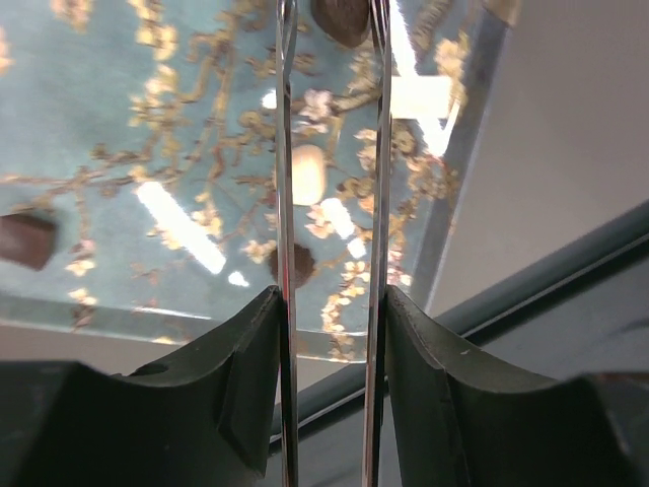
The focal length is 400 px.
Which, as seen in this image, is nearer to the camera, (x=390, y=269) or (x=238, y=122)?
(x=238, y=122)

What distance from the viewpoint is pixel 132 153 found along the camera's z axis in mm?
225

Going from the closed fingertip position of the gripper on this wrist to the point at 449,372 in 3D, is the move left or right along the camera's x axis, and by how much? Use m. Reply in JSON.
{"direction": "right", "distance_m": 0.020}

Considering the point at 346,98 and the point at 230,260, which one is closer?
the point at 346,98

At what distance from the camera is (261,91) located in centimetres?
21.6

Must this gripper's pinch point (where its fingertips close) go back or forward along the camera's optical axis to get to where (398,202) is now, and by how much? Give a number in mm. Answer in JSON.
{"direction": "forward", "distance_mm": 96}

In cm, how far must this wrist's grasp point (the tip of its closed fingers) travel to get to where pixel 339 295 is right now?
11.9

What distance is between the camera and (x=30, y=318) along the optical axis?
249 millimetres

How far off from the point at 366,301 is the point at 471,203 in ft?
0.308

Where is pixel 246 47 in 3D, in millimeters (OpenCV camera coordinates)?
(-44, -104, 208)

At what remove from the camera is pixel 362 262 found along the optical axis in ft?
0.849

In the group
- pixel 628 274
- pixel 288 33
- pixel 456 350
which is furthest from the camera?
pixel 628 274

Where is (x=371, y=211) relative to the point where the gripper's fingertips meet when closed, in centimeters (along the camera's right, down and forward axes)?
(2.5, -3.9, 9.7)

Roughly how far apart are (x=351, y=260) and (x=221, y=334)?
0.166 metres

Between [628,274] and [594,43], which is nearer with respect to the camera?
[594,43]

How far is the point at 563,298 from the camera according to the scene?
28.4 cm

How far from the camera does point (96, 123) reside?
21.8cm

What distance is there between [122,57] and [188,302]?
149mm

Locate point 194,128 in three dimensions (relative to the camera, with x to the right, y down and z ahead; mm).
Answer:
(-76, -65, 221)

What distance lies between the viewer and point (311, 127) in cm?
22.4

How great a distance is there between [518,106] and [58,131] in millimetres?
264

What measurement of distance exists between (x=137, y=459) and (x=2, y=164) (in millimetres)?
250

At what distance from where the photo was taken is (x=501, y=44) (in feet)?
0.707

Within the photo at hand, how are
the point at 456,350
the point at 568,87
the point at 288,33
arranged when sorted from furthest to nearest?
1. the point at 568,87
2. the point at 288,33
3. the point at 456,350

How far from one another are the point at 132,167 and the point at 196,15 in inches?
3.55

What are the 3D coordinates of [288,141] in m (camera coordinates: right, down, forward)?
(-0.023, -0.058, 0.222)

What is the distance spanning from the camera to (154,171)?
0.229 metres
